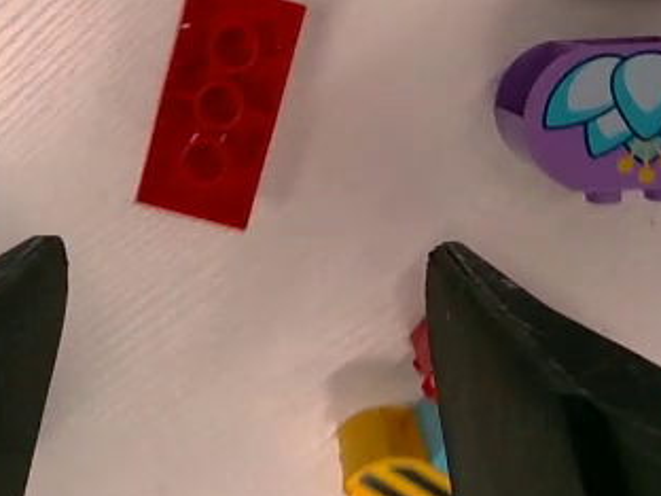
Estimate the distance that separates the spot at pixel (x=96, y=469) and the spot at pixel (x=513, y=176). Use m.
roughly 0.160 metres
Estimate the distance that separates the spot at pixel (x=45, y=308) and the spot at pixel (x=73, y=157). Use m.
roughly 0.113 metres
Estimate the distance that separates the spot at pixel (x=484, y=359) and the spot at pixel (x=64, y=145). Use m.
roughly 0.167 metres
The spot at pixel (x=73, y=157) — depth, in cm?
roughly 23.9 centimetres
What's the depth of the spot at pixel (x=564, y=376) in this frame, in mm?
roughly 90 millimetres
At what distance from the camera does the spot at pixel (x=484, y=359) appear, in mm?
roughly 110 millimetres
